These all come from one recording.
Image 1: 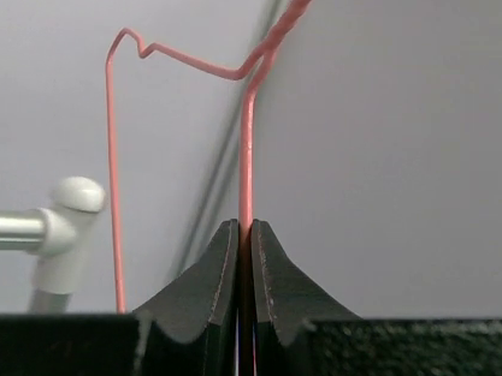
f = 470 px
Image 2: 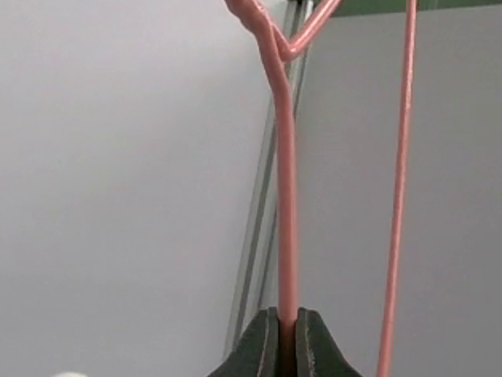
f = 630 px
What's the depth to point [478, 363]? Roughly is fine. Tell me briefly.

The camera sees point [478, 363] at a depth of 601 mm.

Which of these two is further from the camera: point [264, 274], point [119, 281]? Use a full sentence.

Between point [264, 274] and point [119, 281], the one lying at greater depth is point [264, 274].

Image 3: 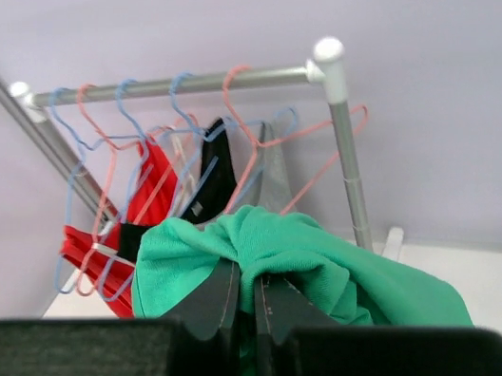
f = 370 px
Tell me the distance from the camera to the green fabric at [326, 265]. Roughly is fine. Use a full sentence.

The green fabric at [326, 265] is at a depth of 113 mm.

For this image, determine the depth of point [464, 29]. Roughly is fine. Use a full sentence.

The distance between the camera and point [464, 29] comes out to 507 mm.

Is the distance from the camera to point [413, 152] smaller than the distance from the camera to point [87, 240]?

No

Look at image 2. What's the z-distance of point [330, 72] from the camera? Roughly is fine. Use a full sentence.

The estimated depth of point [330, 72] from the camera is 767 mm.

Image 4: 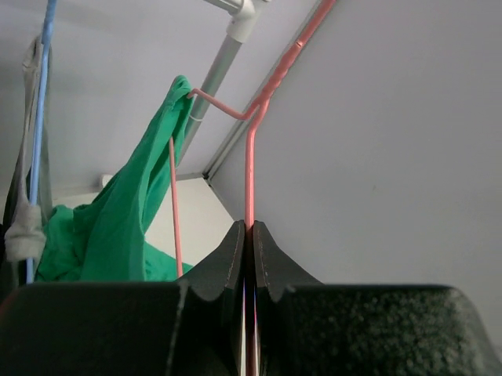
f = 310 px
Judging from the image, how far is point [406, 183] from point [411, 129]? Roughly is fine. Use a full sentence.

The direct distance between point [406, 183] and point [411, 129] works out to 111 mm.

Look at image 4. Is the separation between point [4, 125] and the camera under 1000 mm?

Yes

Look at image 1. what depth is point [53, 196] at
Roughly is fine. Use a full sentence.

The distance between the camera and point [53, 196] comes out to 251 mm.

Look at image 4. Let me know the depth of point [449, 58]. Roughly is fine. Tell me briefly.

The image puts point [449, 58] at a depth of 568 mm.

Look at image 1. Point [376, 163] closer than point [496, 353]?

No

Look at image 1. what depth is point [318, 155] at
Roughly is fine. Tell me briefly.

Point [318, 155] is at a depth of 642 mm.

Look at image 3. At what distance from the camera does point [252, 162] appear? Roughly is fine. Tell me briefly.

From the lens, point [252, 162] is about 614 mm away.

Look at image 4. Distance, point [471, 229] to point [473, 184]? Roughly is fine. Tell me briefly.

Point [471, 229] and point [473, 184] are 87 mm apart.

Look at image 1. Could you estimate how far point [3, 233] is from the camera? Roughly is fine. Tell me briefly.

In camera coordinates, point [3, 233] has a depth of 223 mm.

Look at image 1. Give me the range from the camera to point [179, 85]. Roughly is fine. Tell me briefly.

The distance between the lens and point [179, 85] is 593 mm.

